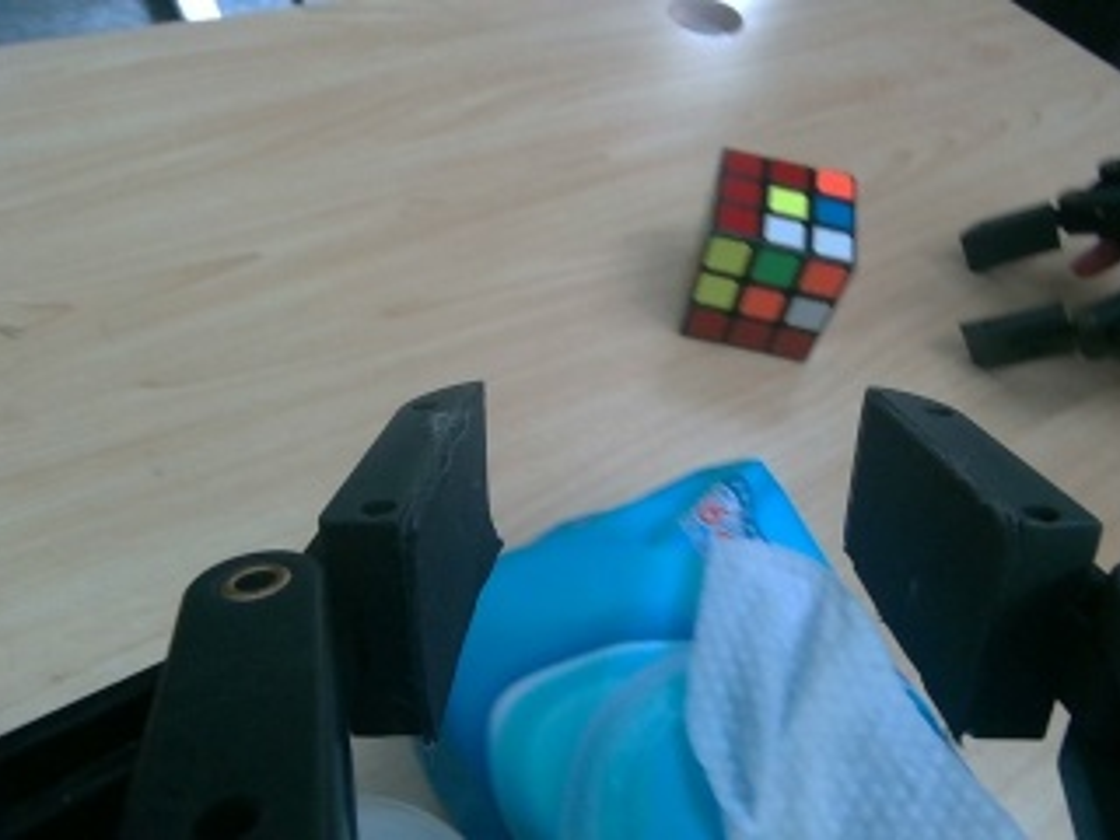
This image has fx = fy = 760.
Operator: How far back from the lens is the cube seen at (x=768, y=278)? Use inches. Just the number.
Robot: 11.4
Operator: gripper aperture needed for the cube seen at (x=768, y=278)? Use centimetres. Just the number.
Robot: 5.5
